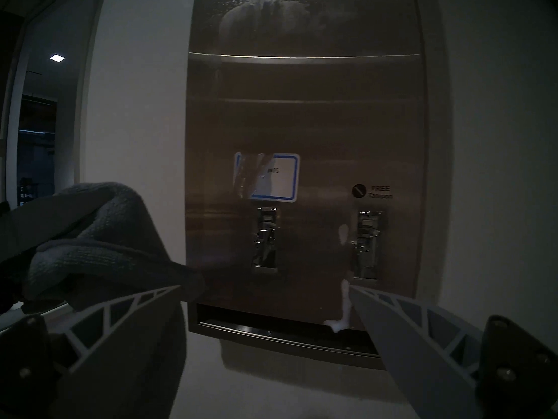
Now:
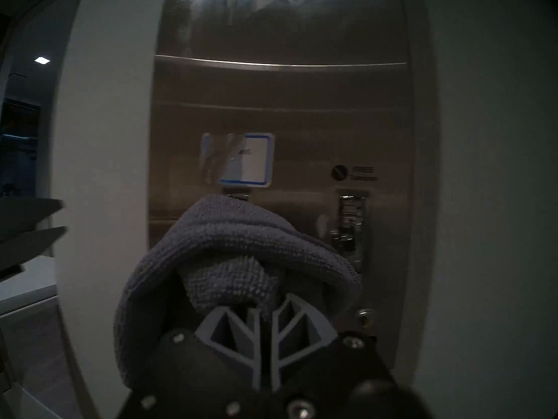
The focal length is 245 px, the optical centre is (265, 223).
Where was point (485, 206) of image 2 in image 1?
[491, 217]
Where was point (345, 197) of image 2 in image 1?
[364, 213]
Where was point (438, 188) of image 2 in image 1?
[448, 200]
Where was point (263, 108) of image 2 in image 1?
[290, 130]
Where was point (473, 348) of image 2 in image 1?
hidden
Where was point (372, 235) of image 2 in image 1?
[386, 245]
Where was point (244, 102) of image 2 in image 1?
[272, 124]
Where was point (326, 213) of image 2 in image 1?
[347, 224]
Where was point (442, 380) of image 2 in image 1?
hidden
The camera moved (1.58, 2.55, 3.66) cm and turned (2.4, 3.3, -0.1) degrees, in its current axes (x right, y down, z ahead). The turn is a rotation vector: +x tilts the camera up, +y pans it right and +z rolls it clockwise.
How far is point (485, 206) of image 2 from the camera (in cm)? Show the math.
In image 1: (491, 217)
Lens distortion: too large to triangulate
Depth by eye ≈ 26.0 cm
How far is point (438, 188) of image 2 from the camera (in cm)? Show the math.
In image 1: (448, 200)
Lens distortion: too large to triangulate
Depth by eye ≈ 27.3 cm
